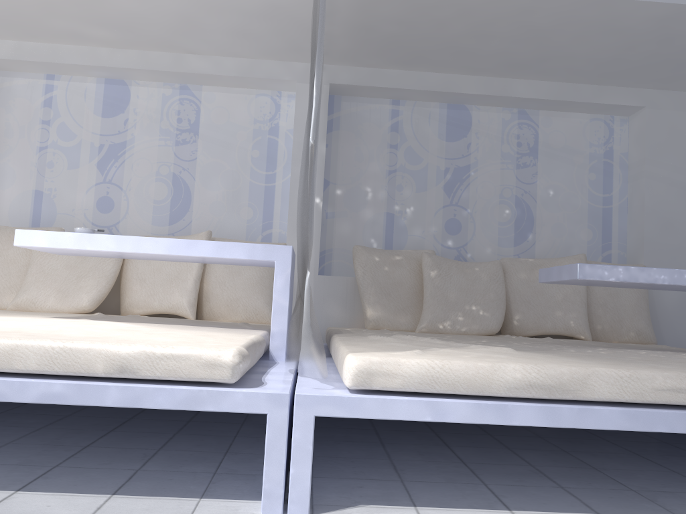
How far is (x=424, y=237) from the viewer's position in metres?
3.81

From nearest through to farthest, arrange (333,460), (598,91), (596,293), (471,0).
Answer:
1. (333,460)
2. (471,0)
3. (596,293)
4. (598,91)

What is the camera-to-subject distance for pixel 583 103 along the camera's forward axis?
3.75m

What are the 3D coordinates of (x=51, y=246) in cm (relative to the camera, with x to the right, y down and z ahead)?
(-112, -4, 228)

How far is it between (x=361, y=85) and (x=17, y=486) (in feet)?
9.31

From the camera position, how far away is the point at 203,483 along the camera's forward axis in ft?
5.55

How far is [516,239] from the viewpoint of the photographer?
3.84 meters

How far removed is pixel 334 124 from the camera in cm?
383

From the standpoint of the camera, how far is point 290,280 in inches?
91.5

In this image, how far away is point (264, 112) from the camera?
3815 mm

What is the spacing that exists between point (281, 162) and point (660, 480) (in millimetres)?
2686

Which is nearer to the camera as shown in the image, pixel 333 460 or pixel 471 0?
pixel 333 460

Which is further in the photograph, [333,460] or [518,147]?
[518,147]

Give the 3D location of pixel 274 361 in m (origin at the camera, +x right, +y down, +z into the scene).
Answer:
(-0.26, 0.40, 2.26)

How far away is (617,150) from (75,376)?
3.60 metres

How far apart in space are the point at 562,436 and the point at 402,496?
1.27 m

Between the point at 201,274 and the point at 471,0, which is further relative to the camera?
the point at 201,274

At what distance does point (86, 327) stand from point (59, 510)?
1.97 feet

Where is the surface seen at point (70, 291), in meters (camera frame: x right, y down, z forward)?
(-1.47, 0.19, 3.20)

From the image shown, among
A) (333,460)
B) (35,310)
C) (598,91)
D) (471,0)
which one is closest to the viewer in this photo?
(333,460)

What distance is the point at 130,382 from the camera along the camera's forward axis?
152 cm

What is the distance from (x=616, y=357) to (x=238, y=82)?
2.72 meters

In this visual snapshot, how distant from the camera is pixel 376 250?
11.7ft
